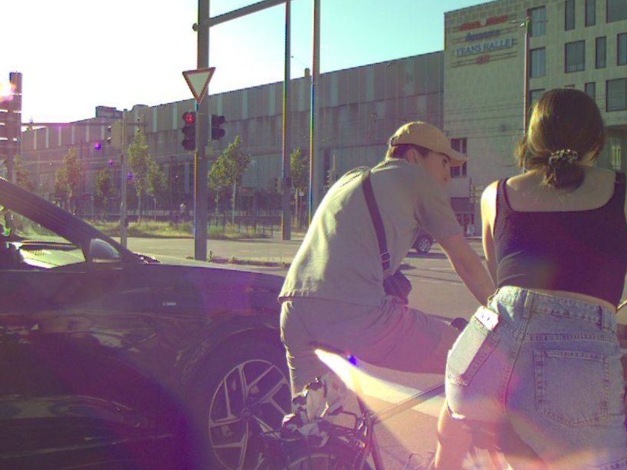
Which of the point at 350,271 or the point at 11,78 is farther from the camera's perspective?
the point at 11,78

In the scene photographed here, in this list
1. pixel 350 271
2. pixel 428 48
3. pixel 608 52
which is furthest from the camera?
pixel 428 48

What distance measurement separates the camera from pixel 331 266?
2.54 m

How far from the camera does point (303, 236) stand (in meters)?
2.67

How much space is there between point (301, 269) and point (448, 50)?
7701 cm

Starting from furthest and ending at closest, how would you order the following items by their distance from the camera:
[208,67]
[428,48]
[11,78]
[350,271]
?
[428,48]
[11,78]
[208,67]
[350,271]

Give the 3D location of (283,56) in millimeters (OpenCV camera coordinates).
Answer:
(-1700, -9195, 40816)

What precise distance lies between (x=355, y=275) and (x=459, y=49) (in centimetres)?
7639

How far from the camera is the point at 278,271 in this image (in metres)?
2.66

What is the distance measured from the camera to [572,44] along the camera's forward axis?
6908cm

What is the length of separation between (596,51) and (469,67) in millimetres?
11271

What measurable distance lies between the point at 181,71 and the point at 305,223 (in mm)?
14093

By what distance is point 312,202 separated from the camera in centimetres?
270

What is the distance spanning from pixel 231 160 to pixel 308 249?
41.7 metres

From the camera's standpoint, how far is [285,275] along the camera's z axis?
2.61 metres

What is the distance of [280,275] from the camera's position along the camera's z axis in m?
2.64

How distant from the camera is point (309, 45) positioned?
65.4 feet

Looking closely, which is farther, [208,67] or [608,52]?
[608,52]

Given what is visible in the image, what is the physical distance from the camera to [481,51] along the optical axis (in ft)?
243

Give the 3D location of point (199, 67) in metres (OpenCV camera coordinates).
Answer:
(-2.43, -3.45, 15.92)

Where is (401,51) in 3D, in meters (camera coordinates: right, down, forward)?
(8.75, -18.17, 80.41)

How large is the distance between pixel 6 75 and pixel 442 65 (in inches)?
2106
